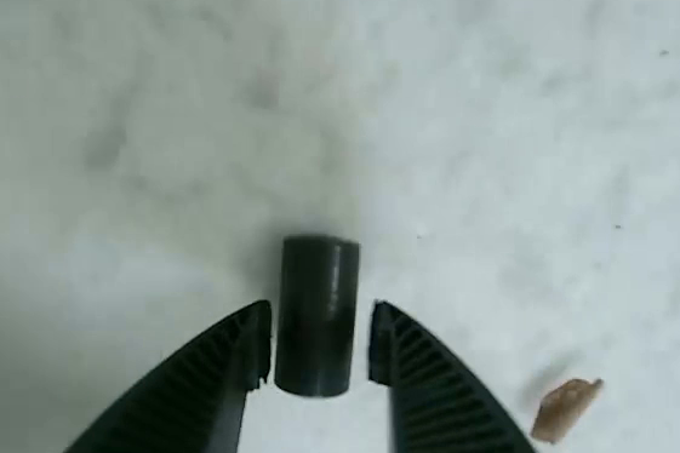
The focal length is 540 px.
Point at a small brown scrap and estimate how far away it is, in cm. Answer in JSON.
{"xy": [565, 403], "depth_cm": 15.4}
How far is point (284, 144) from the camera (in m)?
0.133
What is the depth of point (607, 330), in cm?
15.4
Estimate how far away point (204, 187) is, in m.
0.136
